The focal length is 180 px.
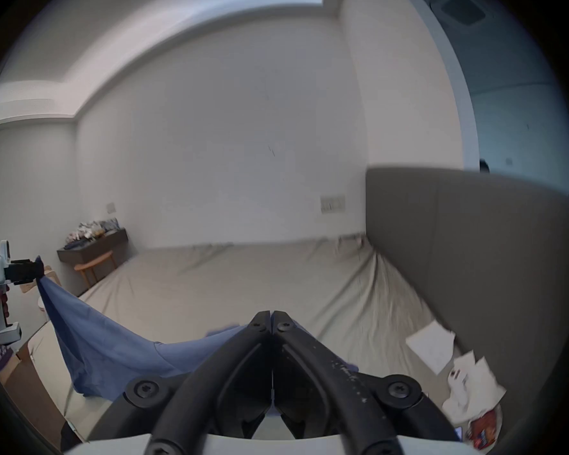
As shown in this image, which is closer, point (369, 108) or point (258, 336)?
point (258, 336)

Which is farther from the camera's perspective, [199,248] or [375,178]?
[199,248]

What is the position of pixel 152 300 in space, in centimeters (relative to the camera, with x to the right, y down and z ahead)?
(-66.8, 37.0, 71.5)

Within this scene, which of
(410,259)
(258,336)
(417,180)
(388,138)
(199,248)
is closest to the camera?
(258,336)

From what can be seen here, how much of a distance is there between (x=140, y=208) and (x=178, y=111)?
3.068ft

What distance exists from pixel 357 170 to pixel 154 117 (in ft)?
5.515

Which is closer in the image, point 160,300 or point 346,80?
point 160,300

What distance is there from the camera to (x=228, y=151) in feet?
3.901

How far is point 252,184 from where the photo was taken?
125.5 cm

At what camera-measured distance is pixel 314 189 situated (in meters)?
1.245

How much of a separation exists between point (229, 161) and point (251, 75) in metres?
0.684

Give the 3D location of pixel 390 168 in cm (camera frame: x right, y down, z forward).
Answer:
(54.4, -30.5, 80.8)

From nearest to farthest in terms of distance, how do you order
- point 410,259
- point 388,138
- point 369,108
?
point 410,259 → point 388,138 → point 369,108

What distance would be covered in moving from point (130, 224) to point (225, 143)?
127.0cm

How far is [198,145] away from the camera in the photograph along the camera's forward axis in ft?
3.849

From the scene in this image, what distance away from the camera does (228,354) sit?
60 mm

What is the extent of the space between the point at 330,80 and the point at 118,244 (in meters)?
2.339

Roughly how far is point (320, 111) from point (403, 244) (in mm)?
984

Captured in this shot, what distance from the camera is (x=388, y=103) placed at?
28.86 inches

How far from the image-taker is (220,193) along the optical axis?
1.280 m

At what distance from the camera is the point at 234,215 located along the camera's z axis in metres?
1.327

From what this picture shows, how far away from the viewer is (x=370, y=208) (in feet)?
3.693

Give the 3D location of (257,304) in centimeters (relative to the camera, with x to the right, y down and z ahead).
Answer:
(-10.9, 31.8, 70.9)
